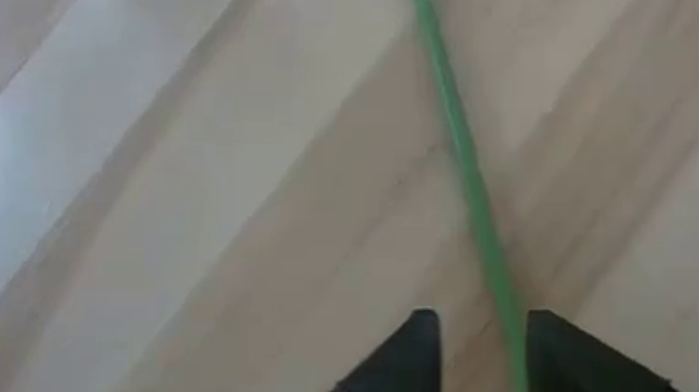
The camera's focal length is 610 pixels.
### Quick one: depth of the point at (374, 208)?
Options: 0.041 m | 0.153 m | 0.079 m
0.153 m

### At what distance from the camera does the point at (511, 239) appear?
Options: 0.090 m | 0.221 m | 0.141 m | 0.345 m
0.141 m

### Guess how far the point at (460, 126) is from the lens.
Options: 0.426 m | 0.253 m | 0.716 m | 0.151 m
0.151 m

### Using depth, how far is the point at (460, 126) from the point at (485, 101)? Measure in meters.
0.009 m

### How far is the point at (408, 266) from where the picture was taken?
Options: 0.147 m | 0.038 m | 0.290 m | 0.075 m
0.147 m

### Of the point at (128, 359) and the point at (684, 163), which has the smaller depth?
Options: the point at (128, 359) | the point at (684, 163)
the point at (684, 163)

### At what distance from the camera does the point at (485, 101) appear?
Options: 0.151 m | 0.323 m
0.151 m

